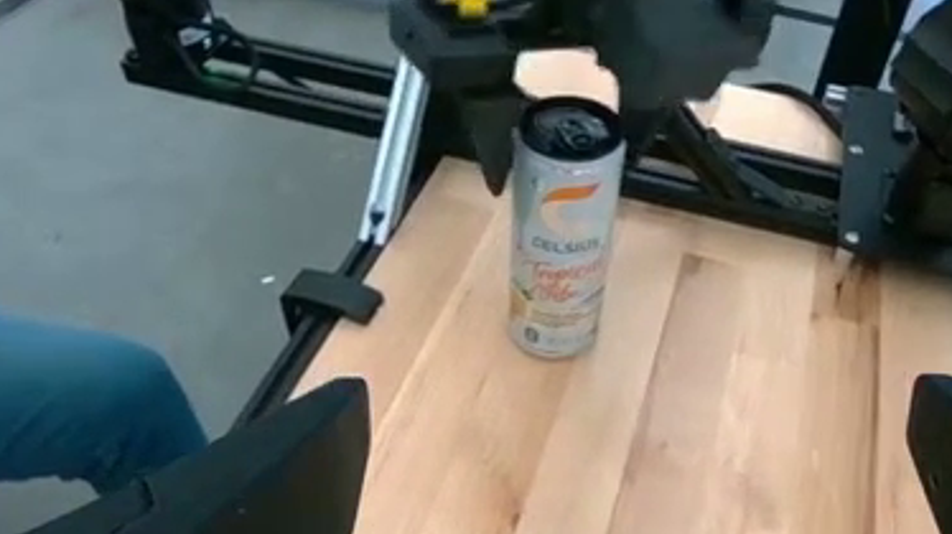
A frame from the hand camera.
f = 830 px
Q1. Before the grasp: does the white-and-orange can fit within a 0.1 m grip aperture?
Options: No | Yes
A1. Yes

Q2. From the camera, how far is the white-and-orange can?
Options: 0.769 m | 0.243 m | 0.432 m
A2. 0.432 m

